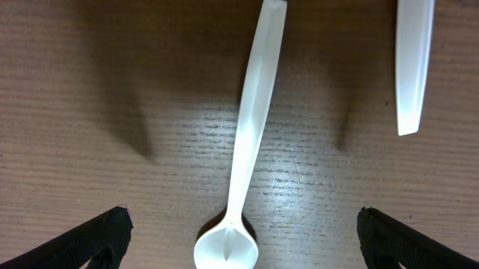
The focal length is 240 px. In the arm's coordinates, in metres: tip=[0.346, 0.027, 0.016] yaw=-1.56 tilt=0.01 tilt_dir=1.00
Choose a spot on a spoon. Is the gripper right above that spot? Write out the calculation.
Spoon: at (225, 246)
Where the gripper would land: (239, 180)
Offset right in the image: about -0.008 m
Offset up in the image: about -0.045 m
Image right, in the arm's axes = (cos(yaw), sin(yaw)) = (cos(-1.56), sin(-1.56)) = (0.011, -1.000)
Image up, in the arm's axes = (-sin(yaw), cos(yaw)) = (1.000, 0.011)
Move = offset right * image right + offset up * image up = -0.008 * (0.011, -1.000) + (-0.045) * (1.000, 0.011) = (-0.045, 0.008) m
Goal = tip + move = (0.346, 0.027) + (-0.045, 0.008) = (0.301, 0.035) m
Length of the move = sqrt((-0.045)^2 + 0.008^2) = 0.046 m
Lined up (within 0.02 m)? 0.046 >= 0.02, so no
